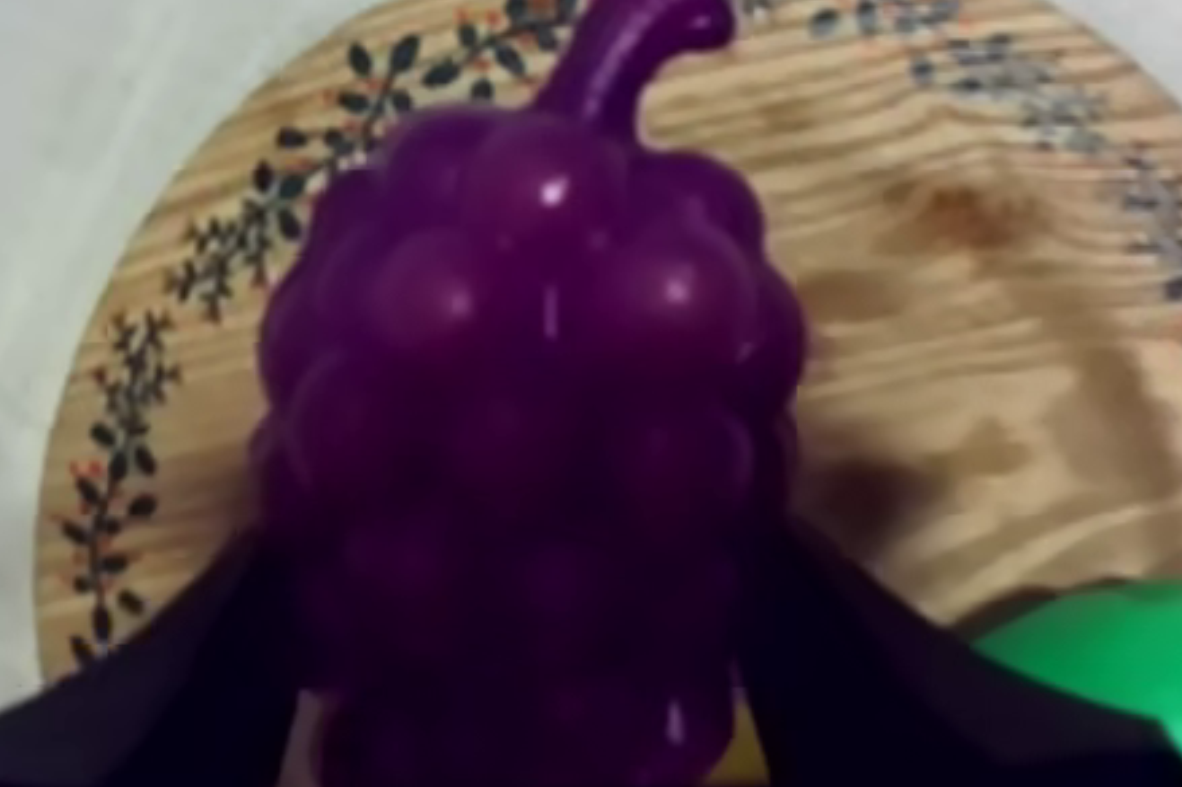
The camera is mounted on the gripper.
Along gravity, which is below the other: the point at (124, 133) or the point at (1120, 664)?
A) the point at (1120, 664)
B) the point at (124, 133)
B
